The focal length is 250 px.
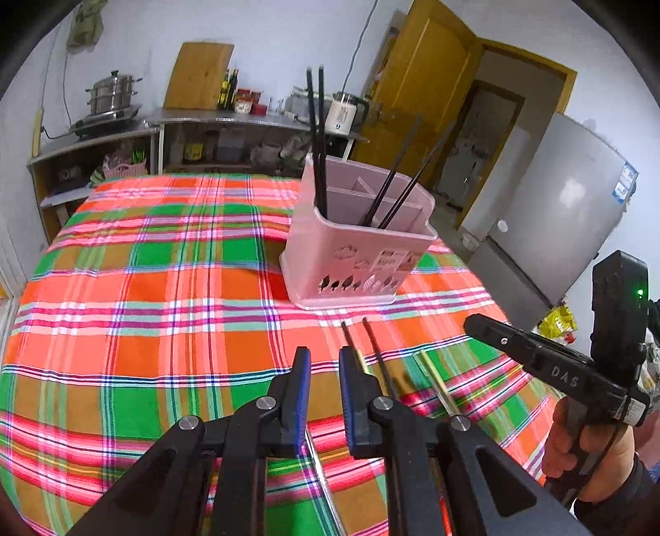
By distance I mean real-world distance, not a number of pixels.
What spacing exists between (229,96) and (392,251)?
1.50 meters

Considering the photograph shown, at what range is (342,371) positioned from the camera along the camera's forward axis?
0.10m

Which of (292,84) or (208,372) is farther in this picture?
(292,84)

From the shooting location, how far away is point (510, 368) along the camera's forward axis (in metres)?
0.31

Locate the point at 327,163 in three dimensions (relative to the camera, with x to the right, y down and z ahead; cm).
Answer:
(0.0, -13.8, 25.7)

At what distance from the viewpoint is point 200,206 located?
0.35m

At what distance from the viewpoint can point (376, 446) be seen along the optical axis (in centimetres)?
6.6

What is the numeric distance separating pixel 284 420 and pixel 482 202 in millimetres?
3238

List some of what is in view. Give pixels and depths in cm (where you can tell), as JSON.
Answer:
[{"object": "pink divided utensil holder", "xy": [359, 251], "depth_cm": 24.4}, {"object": "plaid tablecloth", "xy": [164, 288], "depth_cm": 23.2}, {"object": "yellow door", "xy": [412, 98], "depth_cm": 126.6}, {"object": "fridge", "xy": [556, 205]}]

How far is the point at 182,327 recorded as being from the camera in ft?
0.69

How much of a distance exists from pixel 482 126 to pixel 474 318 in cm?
396.4

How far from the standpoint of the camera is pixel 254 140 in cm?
135.6

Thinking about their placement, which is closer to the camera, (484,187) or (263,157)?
(263,157)

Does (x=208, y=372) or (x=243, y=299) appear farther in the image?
(x=243, y=299)

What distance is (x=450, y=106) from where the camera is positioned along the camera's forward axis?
1401 mm

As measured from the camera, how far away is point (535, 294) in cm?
84.7

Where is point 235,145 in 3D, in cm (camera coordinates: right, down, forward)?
(-54.8, -85.7, 127.5)

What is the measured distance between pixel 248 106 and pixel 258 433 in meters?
1.58
